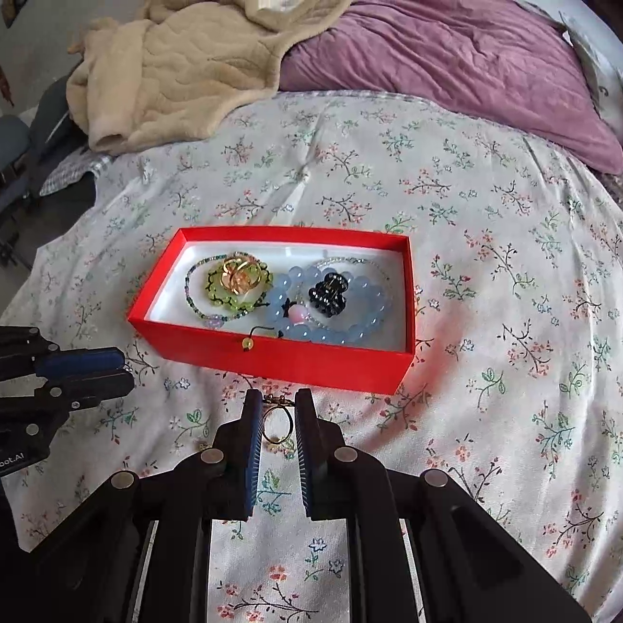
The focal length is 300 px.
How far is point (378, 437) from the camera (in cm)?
17.0
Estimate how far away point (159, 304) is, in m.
0.207
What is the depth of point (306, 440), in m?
0.086
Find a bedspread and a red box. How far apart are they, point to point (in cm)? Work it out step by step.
Bedspread: at (522, 390), depth ≈ 15.7 cm
Red box: at (354, 368), depth ≈ 16.3 cm
Gap across the image ≈ 13.4 cm
Depth gap = 16.3 - 15.7 = 0.6 cm
Distance = √(gap across the image² + depth gap²) = √(13.4² + 0.6²) = 13.4 cm
